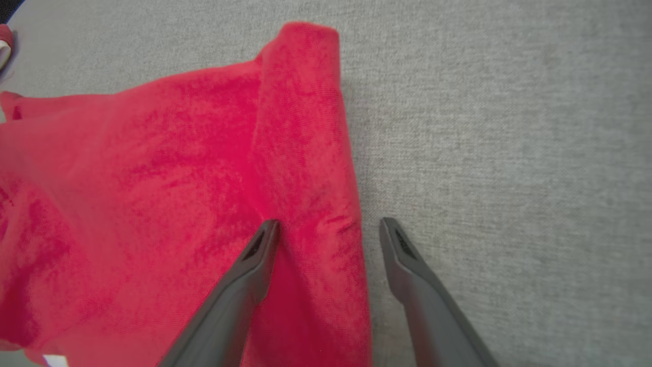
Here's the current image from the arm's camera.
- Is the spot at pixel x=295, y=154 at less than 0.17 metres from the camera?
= yes
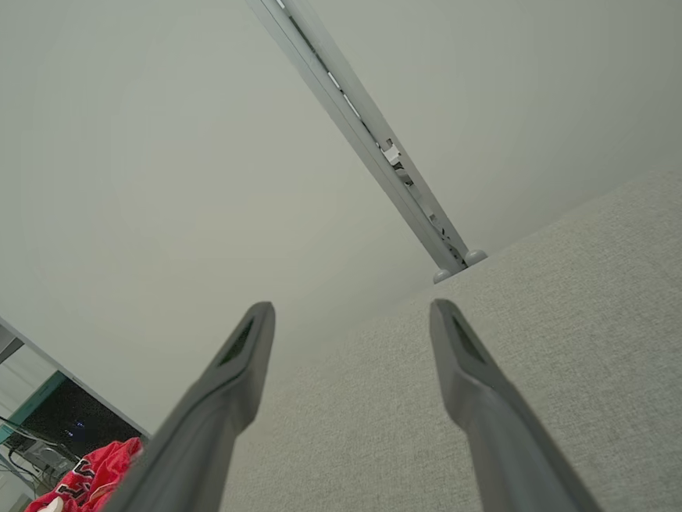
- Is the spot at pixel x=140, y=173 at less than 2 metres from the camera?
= yes
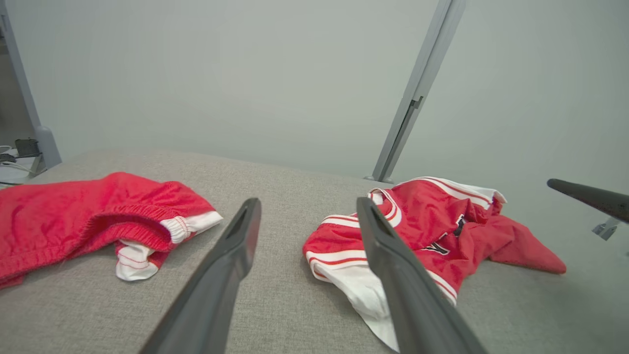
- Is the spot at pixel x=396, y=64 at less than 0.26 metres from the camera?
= no
